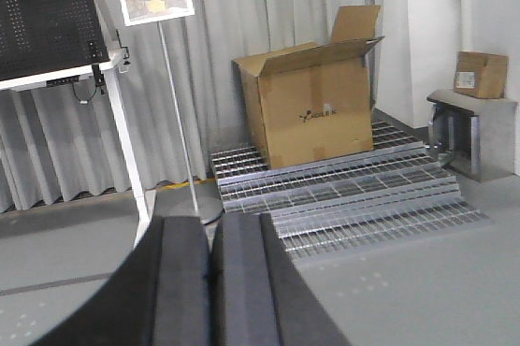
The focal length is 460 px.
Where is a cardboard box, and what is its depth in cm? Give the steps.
Location: (481, 72)
Endpoints: (478, 97), (483, 53)
Size in the image = √((483 − 478)² + (97 − 53)²) = 44 px
Actual size ≈ 19.9 cm
Distance = focal length × actual size / size in the image = 460 × 19.9 / 44 = 208.0 cm
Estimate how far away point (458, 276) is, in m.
1.559
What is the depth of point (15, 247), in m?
2.287
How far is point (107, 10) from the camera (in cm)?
221.7
